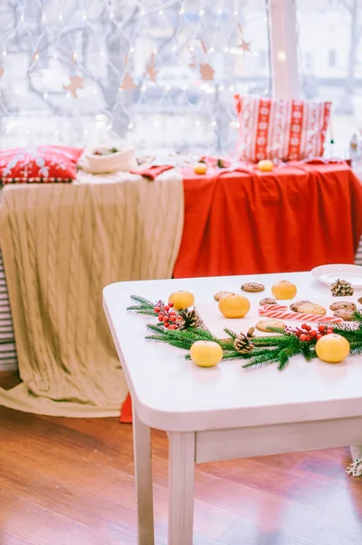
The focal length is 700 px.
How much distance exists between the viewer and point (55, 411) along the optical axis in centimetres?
245

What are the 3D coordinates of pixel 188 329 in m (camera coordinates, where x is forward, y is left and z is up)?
(1.40, -0.02, -0.11)

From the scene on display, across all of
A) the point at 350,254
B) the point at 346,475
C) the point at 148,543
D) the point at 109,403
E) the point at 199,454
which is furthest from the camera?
the point at 350,254

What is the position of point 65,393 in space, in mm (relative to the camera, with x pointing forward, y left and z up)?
(2551, 421, -441)

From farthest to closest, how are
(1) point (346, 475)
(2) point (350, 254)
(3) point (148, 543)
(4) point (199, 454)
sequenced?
(2) point (350, 254), (1) point (346, 475), (3) point (148, 543), (4) point (199, 454)

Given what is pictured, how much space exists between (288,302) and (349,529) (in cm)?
65

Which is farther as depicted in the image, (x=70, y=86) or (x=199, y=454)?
(x=70, y=86)

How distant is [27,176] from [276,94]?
1.31 metres

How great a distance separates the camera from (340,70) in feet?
11.1

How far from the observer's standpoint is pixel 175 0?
313 centimetres

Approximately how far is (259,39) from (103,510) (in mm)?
2301

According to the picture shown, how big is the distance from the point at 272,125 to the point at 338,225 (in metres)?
0.59

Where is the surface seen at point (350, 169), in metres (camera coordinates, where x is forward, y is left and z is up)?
(2.95, -0.71, 0.43)

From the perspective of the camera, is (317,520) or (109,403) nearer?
(317,520)

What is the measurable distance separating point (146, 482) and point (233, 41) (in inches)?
90.3

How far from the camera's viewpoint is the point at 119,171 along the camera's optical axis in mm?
2877

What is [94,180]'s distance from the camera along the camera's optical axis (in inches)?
108

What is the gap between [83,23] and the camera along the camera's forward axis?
3082 mm

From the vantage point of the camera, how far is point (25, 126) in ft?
10.4

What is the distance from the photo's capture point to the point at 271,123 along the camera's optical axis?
3180 millimetres

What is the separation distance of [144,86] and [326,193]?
38.6 inches

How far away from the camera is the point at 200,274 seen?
9.28 feet
